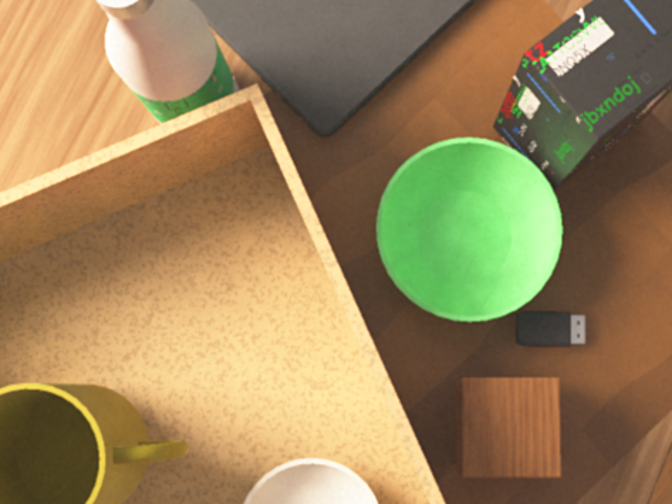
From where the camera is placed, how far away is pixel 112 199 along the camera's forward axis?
70.5 centimetres

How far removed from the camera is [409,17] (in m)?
0.738

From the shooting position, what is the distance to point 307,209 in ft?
2.015

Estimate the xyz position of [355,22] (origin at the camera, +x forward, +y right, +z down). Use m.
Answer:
(0.739, 0.014, -0.162)

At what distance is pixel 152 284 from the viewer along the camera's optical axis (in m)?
0.731

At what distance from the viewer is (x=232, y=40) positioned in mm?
741

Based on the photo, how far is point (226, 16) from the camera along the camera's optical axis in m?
0.744

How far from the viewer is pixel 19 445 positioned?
717 mm

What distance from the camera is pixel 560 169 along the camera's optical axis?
0.664 m

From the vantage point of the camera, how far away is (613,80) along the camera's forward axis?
56.8 centimetres
